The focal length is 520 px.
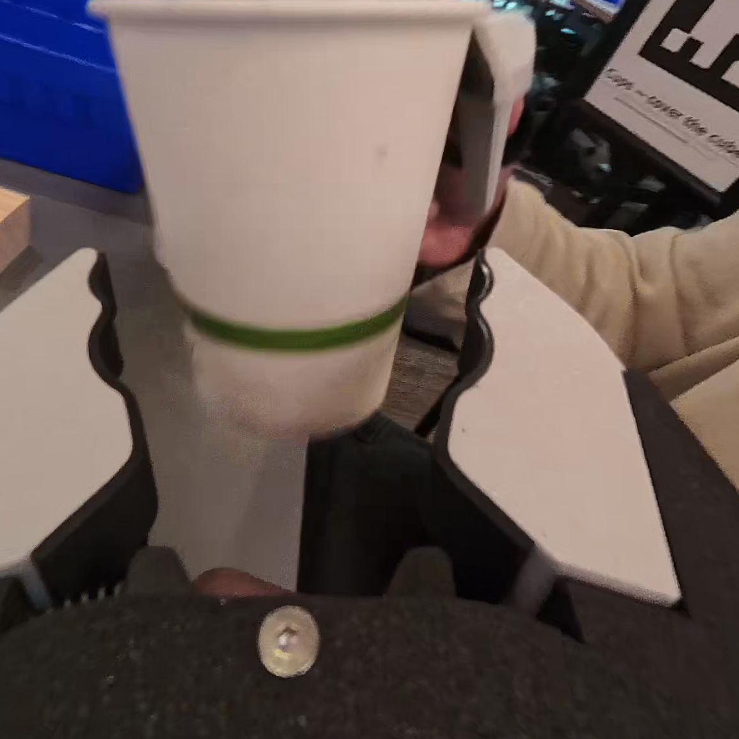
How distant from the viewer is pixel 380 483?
0.484 meters

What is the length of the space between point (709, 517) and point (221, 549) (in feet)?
0.710

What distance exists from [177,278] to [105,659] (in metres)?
0.090

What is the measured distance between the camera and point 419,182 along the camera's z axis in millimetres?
109

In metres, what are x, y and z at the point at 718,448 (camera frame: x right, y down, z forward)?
(0.194, 0.039, 0.343)

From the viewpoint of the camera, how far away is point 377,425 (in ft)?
1.761

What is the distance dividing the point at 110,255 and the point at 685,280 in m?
0.417

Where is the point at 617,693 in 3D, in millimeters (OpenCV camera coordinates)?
(21, 27, 55)

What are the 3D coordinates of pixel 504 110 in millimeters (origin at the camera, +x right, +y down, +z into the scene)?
(36, -74, 141)

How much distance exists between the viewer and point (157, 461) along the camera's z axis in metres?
0.259

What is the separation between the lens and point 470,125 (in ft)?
0.497

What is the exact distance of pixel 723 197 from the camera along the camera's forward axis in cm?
57.0

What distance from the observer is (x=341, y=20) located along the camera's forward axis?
0.247ft

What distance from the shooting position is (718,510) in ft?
0.250

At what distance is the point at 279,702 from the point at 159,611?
14mm

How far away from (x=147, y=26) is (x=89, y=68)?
0.289 metres

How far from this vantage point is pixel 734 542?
0.239 ft
